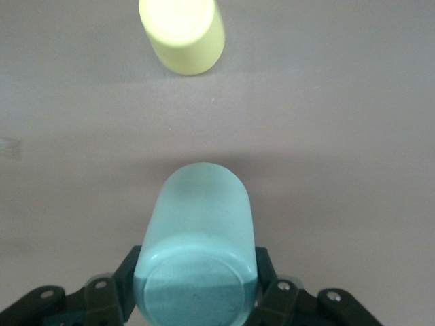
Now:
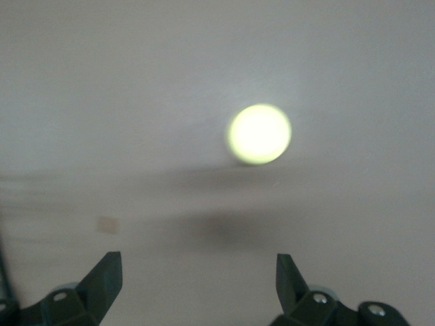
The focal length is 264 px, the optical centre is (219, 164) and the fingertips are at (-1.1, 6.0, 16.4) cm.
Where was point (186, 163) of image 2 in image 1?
[105, 71]
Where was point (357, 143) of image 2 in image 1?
[306, 53]
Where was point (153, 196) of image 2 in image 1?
[65, 113]
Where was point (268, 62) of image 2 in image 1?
out of view
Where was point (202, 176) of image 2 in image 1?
[125, 88]
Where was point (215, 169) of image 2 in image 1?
[140, 79]
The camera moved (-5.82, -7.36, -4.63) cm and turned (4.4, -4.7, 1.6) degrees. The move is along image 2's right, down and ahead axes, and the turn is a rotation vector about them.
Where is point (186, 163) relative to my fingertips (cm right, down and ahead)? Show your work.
Same point in image 1: (105, 71)
Lens distortion: small
Corrected for the turn = (105, 71) rotated by (-4.4, 4.7, -1.6) degrees = (130, 98)
Parallax in y = 98 - 163 = -65 px
Pixels from centre = 98 - 164 = -66 px
Depth = (focal length * move down - pixels from centre * move ahead) / parallax = (264 * (-7.36) - (-66) * (-4.63)) / (-65) = (-1943.04 - 305.58) / (-65) = -2248.62 / (-65) = 34.6 cm
Right of the camera = (x - centre x) * depth / focal length = (186 - 219) * 34.6 / 264 = -4.3 cm
Down from the camera = (y - centre y) * depth / focal length = (163 - 164) * 34.6 / 264 = -0.1 cm
Offset = (right, down, depth) - fingertips = (-4.3, -0.1, 34.6) - (-1.1, 6.0, 16.4) = (-3.2, -6.1, 18.2) cm
If I closed now, would that point be between the fingertips? no
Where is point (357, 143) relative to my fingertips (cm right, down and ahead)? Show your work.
Same point in image 1: (306, 53)
Lens distortion: small
Corrected for the turn = (306, 53) rotated by (-4.4, 4.7, -1.6) degrees = (325, 71)
Parallax in y = 71 - 143 = -72 px
Pixels from centre = 71 - 164 = -93 px
Depth = (focal length * move down - pixels from centre * move ahead) / parallax = (264 * (-7.36) - (-93) * (-4.63)) / (-72) = (-1943.04 - 430.59) / (-72) = -2373.63 / (-72) = 33.0 cm
Right of the camera: about 17.5 cm
Down from the camera: about -2.6 cm
Offset = (right, down, depth) - fingertips = (17.5, -2.6, 33.0) - (-1.1, 6.0, 16.4) = (18.6, -8.6, 16.6) cm
If I closed now, would that point be between the fingertips? no
